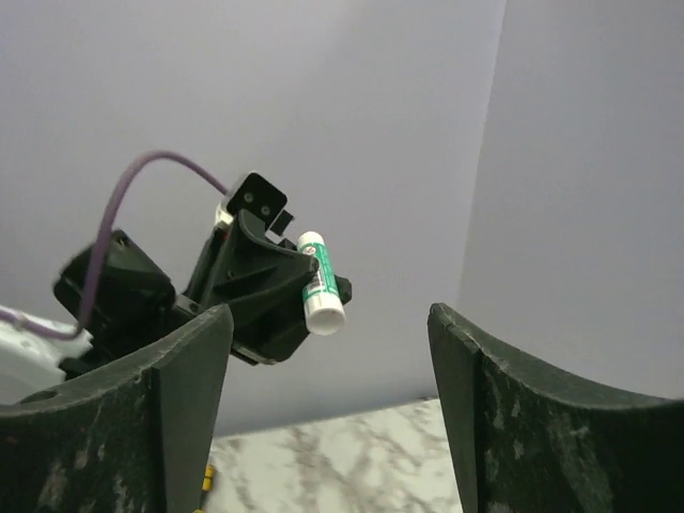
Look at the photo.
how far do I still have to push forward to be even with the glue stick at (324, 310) Close to 34 millimetres.
